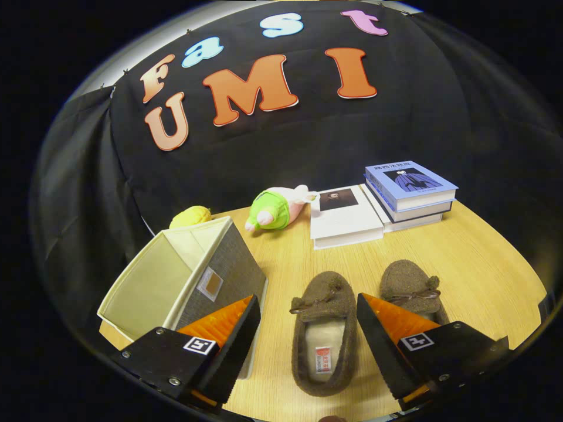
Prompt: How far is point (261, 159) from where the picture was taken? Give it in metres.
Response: 0.763 metres

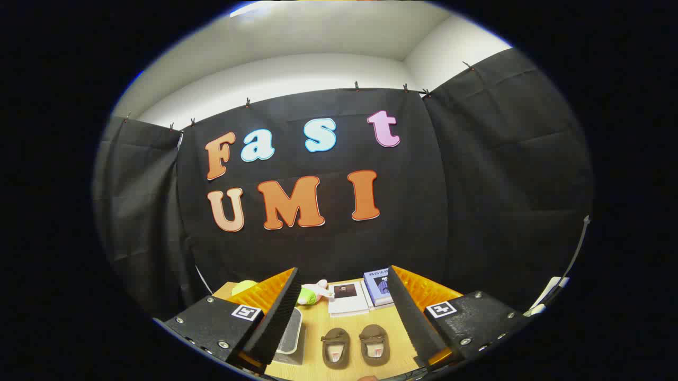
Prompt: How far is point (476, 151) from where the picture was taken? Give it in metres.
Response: 0.749 metres

